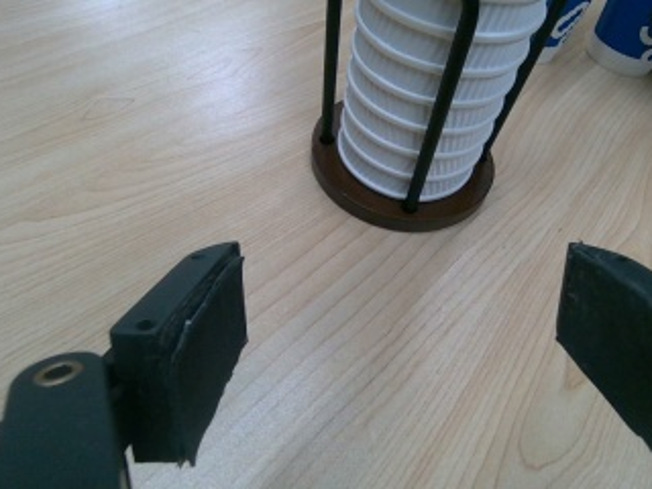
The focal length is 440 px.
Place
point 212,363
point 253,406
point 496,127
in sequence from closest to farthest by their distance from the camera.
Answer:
1. point 212,363
2. point 253,406
3. point 496,127

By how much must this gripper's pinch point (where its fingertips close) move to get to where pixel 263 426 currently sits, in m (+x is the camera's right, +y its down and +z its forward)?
(-0.041, 0.063, 0.057)

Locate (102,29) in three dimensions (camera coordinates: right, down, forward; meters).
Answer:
(-0.153, -0.148, 0.311)

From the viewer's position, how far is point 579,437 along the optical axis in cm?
17.4

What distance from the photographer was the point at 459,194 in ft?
0.773

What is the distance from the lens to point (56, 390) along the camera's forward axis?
0.061 metres

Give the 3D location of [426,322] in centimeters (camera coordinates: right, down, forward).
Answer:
(4.7, 3.6, 20.0)

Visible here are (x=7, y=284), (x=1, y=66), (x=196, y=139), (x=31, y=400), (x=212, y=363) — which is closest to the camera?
(x=31, y=400)

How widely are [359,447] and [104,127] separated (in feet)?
0.713

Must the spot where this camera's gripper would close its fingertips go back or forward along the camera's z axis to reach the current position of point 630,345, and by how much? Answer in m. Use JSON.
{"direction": "back", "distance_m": 0.038}

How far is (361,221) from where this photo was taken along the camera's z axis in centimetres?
23.3

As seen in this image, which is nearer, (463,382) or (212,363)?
(212,363)

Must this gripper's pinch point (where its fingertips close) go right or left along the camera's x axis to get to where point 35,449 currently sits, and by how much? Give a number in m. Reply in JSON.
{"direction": "left", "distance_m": 0.051}

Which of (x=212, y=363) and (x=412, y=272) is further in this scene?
(x=412, y=272)

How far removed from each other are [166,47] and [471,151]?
8.72 inches

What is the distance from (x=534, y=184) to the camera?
0.263 metres

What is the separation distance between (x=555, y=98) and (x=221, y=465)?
0.325m

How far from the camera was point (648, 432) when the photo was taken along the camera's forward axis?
6.9 centimetres

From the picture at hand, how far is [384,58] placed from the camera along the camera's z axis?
0.585ft

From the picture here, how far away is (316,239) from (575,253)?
146mm

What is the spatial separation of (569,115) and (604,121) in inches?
1.07

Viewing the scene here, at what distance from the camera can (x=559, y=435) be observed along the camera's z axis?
0.174 metres

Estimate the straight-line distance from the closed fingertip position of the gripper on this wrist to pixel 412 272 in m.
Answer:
0.108

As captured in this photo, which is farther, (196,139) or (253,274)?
(196,139)

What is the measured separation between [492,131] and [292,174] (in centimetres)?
10.9

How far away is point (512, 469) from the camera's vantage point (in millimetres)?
165

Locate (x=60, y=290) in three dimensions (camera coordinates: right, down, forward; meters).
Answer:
(-0.113, 0.020, 0.194)
